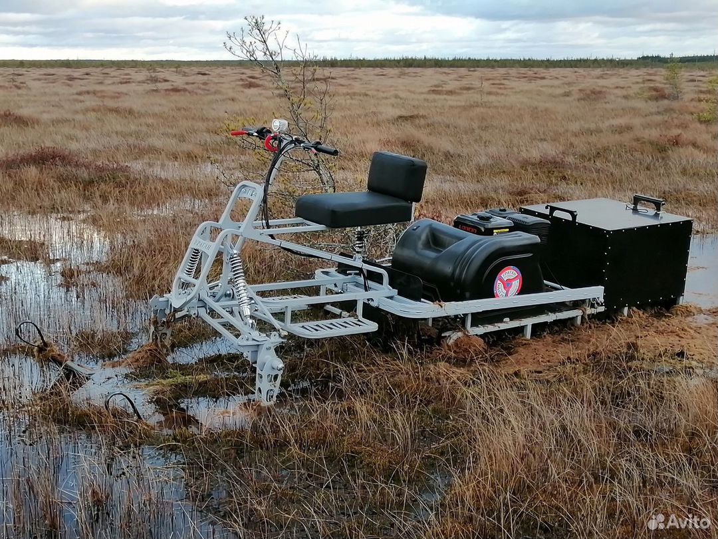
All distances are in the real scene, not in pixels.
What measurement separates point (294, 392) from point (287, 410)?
1.23 ft

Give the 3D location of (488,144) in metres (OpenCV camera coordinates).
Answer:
(2.54, -2.46, 15.89)

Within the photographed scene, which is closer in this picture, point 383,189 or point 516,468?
point 516,468

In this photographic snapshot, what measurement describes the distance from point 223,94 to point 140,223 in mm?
20543

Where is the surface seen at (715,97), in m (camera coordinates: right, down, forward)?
(8.54, -4.11, 19.39)

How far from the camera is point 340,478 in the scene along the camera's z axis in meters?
3.91

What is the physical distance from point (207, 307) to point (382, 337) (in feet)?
4.19

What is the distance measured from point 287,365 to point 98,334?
150 cm

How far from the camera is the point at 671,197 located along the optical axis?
1138 cm

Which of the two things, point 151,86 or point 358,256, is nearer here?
point 358,256

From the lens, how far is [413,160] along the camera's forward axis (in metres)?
5.43

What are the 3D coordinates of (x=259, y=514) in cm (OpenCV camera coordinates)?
(-43, 107, 353)

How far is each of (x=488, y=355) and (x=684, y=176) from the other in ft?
28.3

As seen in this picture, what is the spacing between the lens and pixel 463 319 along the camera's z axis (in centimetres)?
568

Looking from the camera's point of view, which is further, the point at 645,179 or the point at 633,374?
the point at 645,179

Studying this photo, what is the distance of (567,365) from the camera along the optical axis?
17.4ft

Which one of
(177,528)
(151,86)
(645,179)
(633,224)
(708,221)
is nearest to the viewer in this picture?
(177,528)

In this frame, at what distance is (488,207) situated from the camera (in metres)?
10.4

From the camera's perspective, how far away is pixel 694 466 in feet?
12.9

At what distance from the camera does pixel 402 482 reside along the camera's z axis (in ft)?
12.7

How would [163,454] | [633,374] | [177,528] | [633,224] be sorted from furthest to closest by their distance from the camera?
[633,224] → [633,374] → [163,454] → [177,528]

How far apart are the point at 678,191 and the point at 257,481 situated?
9.61m

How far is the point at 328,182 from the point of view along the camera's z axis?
7965 millimetres
